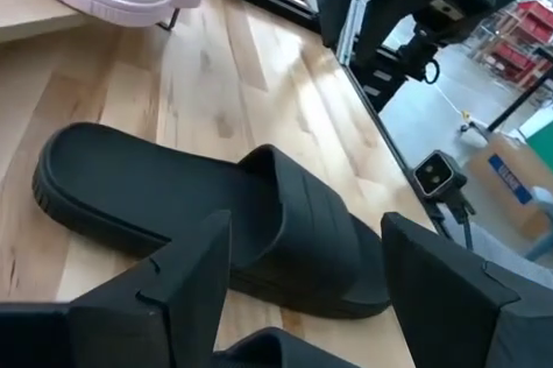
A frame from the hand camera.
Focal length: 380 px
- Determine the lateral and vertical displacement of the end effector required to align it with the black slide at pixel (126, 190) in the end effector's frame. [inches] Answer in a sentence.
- To line the gripper up with the black slide at pixel (126, 190) in its own frame, it should move 4.0 inches to the left and 1.4 inches down.
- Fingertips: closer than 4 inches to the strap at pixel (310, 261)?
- no
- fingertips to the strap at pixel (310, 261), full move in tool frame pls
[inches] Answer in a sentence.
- Measured from the fingertips in the gripper frame, the strap at pixel (310, 261) lies 0.4 inches to the right, 3.1 inches down and 3.9 inches forward.
